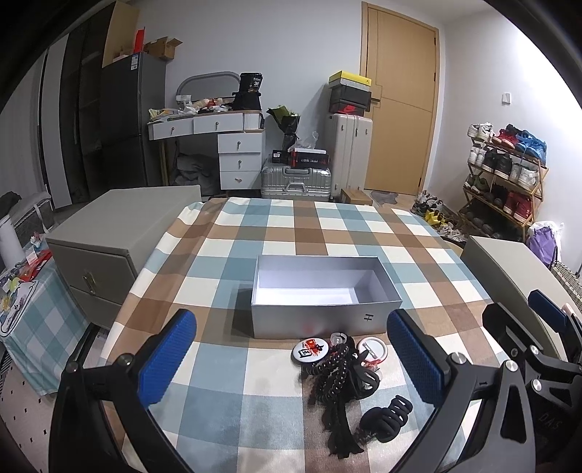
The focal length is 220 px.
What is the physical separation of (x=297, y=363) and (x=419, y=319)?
201 millimetres

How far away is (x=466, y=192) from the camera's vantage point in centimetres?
132.4

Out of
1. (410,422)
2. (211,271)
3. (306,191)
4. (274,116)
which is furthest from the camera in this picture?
(274,116)

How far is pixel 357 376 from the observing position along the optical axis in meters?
0.183

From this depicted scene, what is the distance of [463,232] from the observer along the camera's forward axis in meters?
1.369

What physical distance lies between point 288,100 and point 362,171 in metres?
0.942

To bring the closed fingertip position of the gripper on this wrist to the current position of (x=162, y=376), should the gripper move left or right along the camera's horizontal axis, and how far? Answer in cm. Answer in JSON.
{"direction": "left", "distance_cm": 5.0}

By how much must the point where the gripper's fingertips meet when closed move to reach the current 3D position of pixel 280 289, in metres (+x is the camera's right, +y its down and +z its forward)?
(-0.016, 0.028, 0.210)

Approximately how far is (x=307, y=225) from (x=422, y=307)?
31.8 centimetres

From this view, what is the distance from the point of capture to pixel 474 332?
10.21 inches

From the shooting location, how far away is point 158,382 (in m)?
0.062

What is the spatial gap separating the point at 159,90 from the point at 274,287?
7.241 ft

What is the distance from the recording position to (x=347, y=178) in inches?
64.10

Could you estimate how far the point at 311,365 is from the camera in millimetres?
226

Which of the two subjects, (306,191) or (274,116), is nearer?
(306,191)

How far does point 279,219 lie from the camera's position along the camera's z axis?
55.0cm

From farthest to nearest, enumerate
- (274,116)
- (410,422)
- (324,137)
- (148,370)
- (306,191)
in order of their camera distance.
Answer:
(324,137), (274,116), (306,191), (410,422), (148,370)

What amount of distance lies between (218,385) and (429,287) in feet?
1.239

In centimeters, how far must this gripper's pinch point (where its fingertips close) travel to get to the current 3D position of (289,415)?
14.5

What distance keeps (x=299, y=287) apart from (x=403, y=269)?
0.219 m

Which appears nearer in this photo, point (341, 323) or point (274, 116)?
point (341, 323)

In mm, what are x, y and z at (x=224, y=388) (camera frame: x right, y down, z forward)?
(-73, 152, 203)

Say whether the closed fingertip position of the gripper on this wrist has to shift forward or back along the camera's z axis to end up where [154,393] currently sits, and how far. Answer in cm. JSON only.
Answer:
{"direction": "back", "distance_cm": 7.2}

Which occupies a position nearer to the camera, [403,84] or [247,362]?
[247,362]

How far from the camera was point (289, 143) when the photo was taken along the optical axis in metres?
1.776

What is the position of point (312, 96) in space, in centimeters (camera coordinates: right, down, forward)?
(18.8, -138.1, 168.2)

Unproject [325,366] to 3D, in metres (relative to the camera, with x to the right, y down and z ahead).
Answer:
(0.034, 0.119, 0.203)
